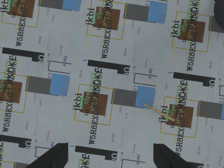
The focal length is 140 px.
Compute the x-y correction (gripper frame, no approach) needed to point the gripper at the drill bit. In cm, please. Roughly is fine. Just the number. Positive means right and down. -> 9, -1
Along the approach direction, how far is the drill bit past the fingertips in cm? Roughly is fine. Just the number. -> 14
